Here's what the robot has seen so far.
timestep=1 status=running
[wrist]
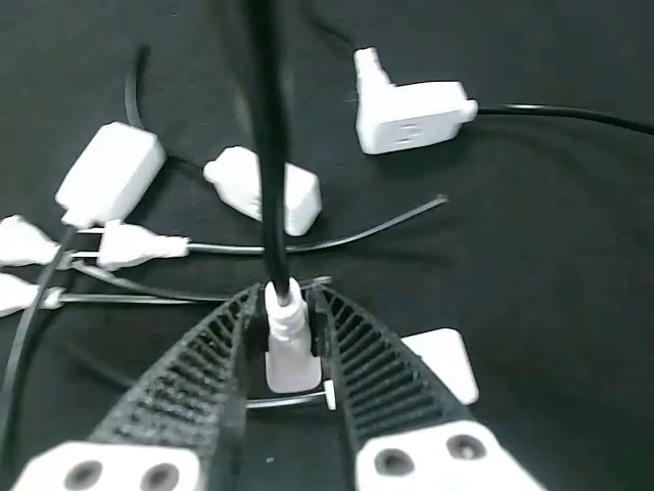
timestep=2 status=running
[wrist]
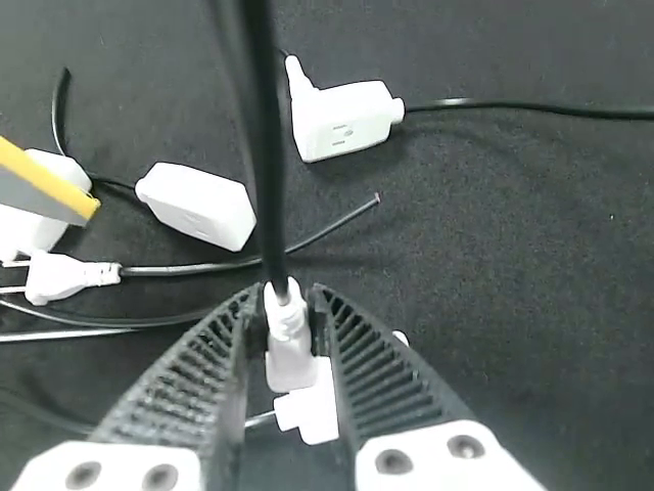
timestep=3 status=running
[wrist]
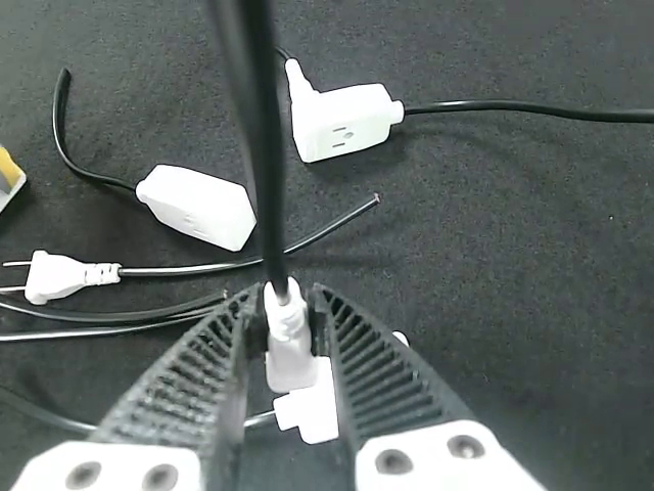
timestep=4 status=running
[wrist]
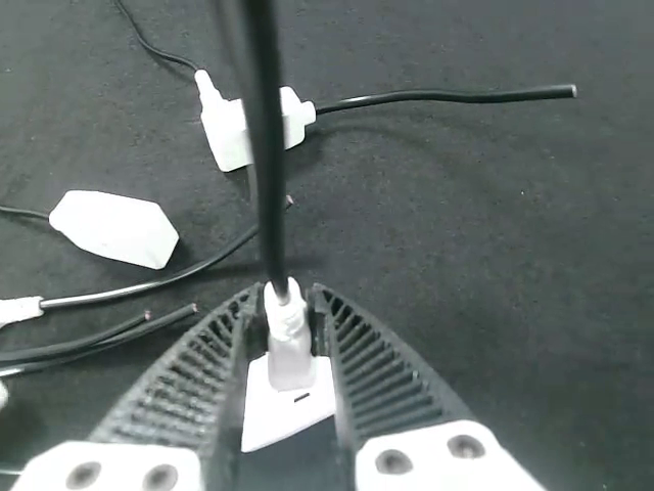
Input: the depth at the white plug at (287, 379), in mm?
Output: 130
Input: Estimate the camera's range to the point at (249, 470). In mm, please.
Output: 176
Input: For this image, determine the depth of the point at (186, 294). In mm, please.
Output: 211
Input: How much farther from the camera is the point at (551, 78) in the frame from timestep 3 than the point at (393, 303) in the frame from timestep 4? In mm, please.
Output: 55
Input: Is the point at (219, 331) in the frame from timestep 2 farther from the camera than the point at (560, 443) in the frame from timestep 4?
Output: Nope
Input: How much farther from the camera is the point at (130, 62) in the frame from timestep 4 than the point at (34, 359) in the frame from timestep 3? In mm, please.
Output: 84
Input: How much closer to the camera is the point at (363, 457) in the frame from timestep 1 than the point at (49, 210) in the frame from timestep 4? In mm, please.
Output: 163
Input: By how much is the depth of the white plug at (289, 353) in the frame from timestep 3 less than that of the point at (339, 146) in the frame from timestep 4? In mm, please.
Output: 121
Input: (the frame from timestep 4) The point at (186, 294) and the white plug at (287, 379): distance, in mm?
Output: 97
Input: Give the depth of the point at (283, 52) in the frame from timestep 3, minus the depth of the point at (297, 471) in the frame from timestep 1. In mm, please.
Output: 95
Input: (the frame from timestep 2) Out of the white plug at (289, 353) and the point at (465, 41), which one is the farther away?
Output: point at (465, 41)
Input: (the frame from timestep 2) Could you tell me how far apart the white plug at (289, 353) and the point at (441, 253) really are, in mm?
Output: 112
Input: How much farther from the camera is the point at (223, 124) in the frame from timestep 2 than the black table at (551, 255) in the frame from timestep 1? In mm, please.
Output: 40
